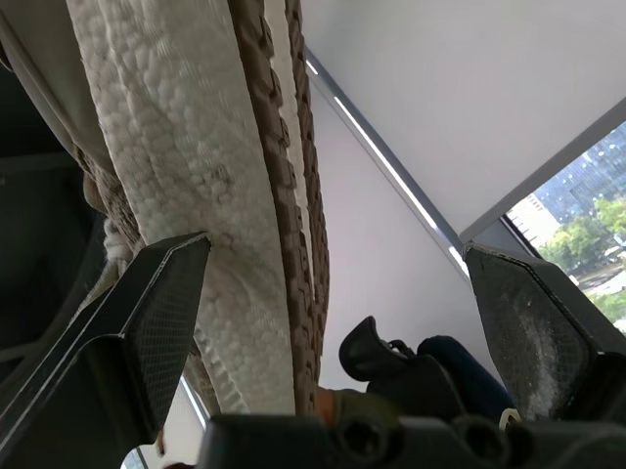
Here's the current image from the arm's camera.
Query: At what distance from the camera does the surface at (242, 68) appear (meters)?
Result: 0.089
Query: I need the actual distance from the surface at (213, 277) to the surface at (143, 413), not the on-screen one. Answer in meters.
Result: 0.049
Query: So how far away from us is the surface at (169, 63) in this picture (meters)?
Result: 0.085
Query: Is the distance from the camera to the surface at (143, 413) greater than the distance to the surface at (264, 345)? Write 1 for yes and 0 for no.
Result: 0
Query: Tell me the distance between the surface at (158, 348) and the surface at (195, 199). Answer in meters.
Result: 0.043
Query: What depth does the camera see the surface at (158, 348) at (meters)?
Result: 0.072
